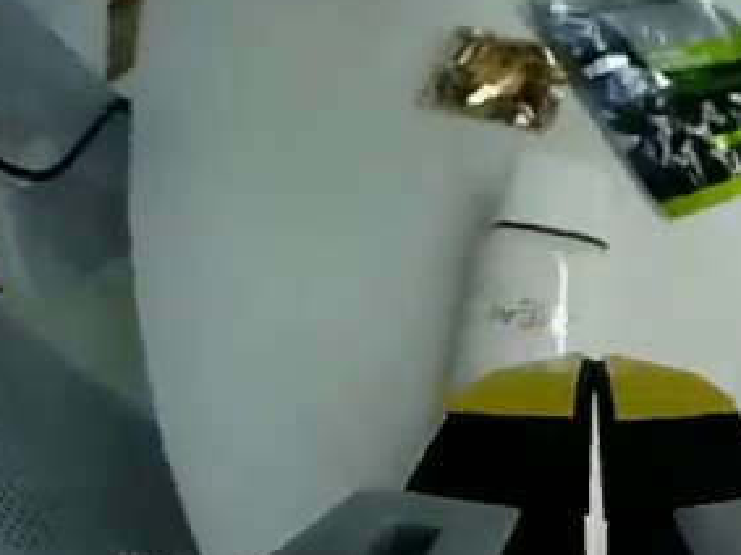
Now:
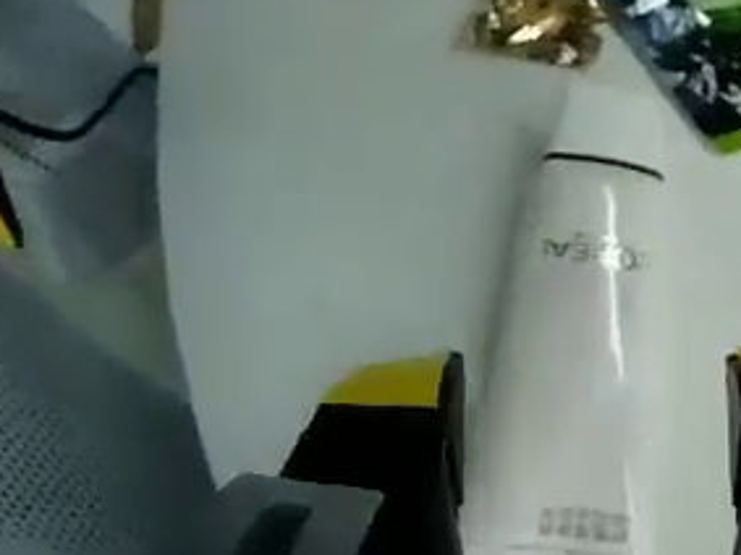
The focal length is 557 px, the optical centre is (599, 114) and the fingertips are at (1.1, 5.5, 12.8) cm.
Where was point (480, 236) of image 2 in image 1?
[435, 296]
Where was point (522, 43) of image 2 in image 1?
[481, 103]
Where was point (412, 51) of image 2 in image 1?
[376, 102]
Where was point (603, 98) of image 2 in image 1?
[552, 167]
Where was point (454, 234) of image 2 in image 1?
[410, 292]
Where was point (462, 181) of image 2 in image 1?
[419, 241]
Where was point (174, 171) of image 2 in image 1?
[145, 209]
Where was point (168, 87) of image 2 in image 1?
[141, 124]
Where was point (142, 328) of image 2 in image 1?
[110, 340]
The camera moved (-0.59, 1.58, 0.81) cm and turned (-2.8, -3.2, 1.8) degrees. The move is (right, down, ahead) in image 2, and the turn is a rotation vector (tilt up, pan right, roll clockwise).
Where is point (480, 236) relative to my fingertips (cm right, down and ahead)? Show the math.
Match in image 1: (435, 296)
Lens distortion: too large to triangulate
Depth by eye: about 18.5 cm
Right of the camera: about -4.1 cm
Down from the camera: about 4.2 cm
Offset = (right, down, depth) - fingertips = (-4.1, 4.2, 18.5) - (1.1, 5.5, 12.8) = (-5.2, -1.3, 5.7) cm
Would closing now pinch that exact spot? no
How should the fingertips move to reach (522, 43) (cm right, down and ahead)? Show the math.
Match in image 1: (481, 103)
Lens distortion: small
Without the rotation = (481, 103) rotated by (2.8, 3.2, -1.8) degrees = (512, 79)
Parallax in y = 79 - 43 = 36 px
Pixels from centre = 79 - 114 = -35 px
Depth = (focal length * move down - pixels from centre * move ahead) / parallax = (557 * 1.58 - (-35) * 0.81) / 36 = (880.06 - (-28.35)) / 36 = 908.41 / 36 = 25.2 cm
Right of the camera = (x - centre x) * depth / focal length = (522 - 599) * 25.2 / 557 = -3.5 cm
Down from the camera = (y - centre y) * depth / focal length = (43 - 114) * 25.2 / 557 = -3.2 cm
Offset = (right, down, depth) - fingertips = (-3.5, -3.2, 25.2) - (1.1, 5.5, 12.8) = (-4.6, -8.7, 12.4) cm
Would closing now pinch that exact spot? no
